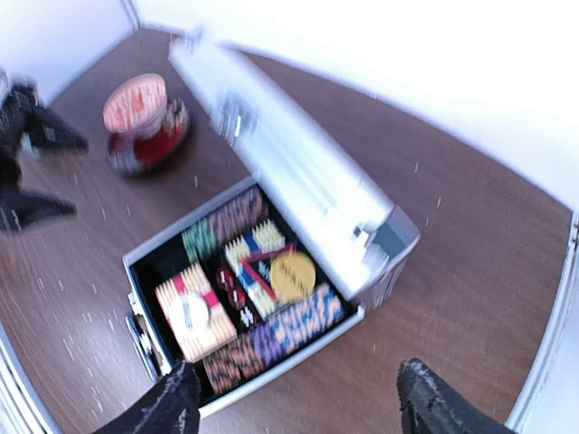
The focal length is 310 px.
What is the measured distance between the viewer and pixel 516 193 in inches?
14.60

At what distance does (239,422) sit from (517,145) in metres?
0.517

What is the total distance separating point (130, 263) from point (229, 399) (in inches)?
7.71

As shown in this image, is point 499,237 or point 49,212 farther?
point 499,237

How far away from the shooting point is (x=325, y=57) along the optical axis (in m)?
0.483

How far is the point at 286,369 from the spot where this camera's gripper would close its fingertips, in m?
0.208

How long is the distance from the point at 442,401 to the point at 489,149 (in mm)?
459

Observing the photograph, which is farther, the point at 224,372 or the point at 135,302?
the point at 135,302

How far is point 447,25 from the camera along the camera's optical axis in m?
0.307

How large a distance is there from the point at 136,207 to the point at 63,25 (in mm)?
645

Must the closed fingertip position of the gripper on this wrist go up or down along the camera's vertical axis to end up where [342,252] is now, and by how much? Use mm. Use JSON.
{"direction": "up", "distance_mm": 41}

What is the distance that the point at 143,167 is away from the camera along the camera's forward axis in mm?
425

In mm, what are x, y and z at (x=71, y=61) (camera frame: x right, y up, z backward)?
(-627, 435, -632)

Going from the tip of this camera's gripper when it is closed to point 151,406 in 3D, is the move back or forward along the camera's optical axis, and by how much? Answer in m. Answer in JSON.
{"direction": "back", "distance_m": 0.030}

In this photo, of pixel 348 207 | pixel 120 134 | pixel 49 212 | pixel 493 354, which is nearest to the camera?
pixel 348 207

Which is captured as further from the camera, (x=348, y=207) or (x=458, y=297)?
(x=458, y=297)

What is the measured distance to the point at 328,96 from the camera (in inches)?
18.68

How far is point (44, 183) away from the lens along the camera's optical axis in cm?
45.5

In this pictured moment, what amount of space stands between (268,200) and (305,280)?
0.101m

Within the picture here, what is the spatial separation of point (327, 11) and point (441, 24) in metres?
0.182

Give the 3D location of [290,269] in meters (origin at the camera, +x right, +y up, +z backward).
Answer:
(-0.003, -0.056, -0.313)

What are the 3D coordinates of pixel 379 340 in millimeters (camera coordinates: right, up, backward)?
(93, -137, -308)

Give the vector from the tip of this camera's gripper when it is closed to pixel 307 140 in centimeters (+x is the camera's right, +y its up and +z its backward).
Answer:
(0.4, 8.6, -3.7)

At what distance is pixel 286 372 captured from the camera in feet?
0.987

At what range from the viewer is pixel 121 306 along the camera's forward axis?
34.6 centimetres

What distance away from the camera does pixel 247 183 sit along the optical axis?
1.213 ft

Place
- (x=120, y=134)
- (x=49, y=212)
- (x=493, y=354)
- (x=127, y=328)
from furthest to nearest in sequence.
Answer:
1. (x=120, y=134)
2. (x=127, y=328)
3. (x=493, y=354)
4. (x=49, y=212)
